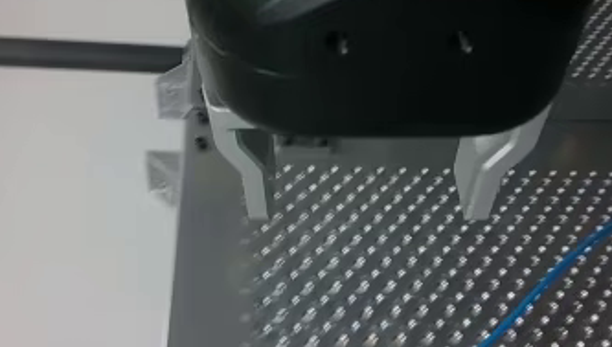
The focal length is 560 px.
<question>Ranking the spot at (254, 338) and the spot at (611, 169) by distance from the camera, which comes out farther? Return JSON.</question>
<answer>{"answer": "spot at (611, 169)"}</answer>
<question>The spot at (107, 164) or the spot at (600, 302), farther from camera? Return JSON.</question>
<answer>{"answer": "spot at (107, 164)"}</answer>
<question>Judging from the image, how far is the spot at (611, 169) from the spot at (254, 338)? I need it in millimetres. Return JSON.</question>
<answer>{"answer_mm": 364}</answer>
